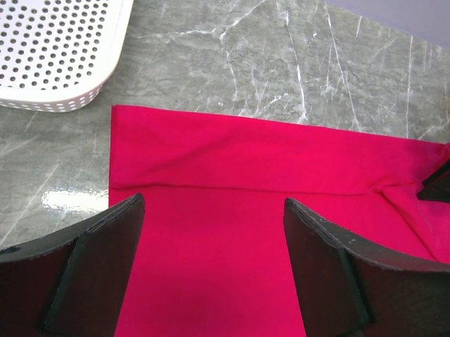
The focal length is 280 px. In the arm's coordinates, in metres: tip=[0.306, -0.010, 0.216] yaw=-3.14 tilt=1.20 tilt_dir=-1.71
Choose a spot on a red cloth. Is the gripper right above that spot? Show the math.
Red cloth: at (214, 175)
Where the gripper would land: (161, 230)
Gap right in the image ≈ 0.064 m
Gap up in the image ≈ 0.074 m
Image right, in the arm's axes = (cos(yaw), sin(yaw)) = (cos(-3.14), sin(-3.14)) = (-1.000, -0.002)
Image up, in the arm's axes = (-sin(yaw), cos(yaw)) = (0.002, -1.000)
Move = gap right × image right + gap up × image up = 0.064 × (-1.000, -0.002) + 0.074 × (0.002, -1.000) = (-0.064, -0.074) m
Goal = tip + move = (0.306, -0.010) + (-0.064, -0.074) = (0.242, -0.084) m
Length of the move = √((-0.064)² + (-0.074)²) = 0.098 m
Lined up (within 0.02 m)? 0.098 ≥ 0.02, so no
